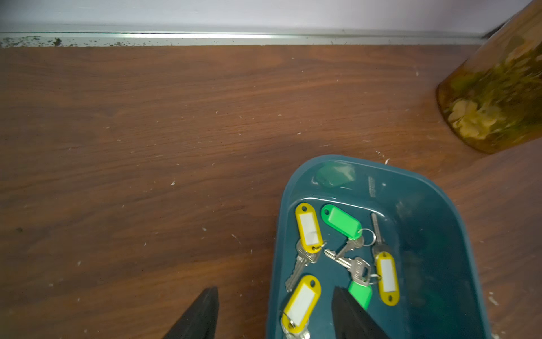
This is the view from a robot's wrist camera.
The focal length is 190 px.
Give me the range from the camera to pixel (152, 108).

20.8 cm.

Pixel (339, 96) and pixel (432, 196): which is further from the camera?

Pixel (339, 96) sits farther back.

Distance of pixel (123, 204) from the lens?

Close to 17.4 cm.

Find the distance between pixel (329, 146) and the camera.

It's 24.0 cm away.

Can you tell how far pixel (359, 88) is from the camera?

I'd estimate 28.7 cm.

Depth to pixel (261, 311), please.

Depth: 16.8 cm.

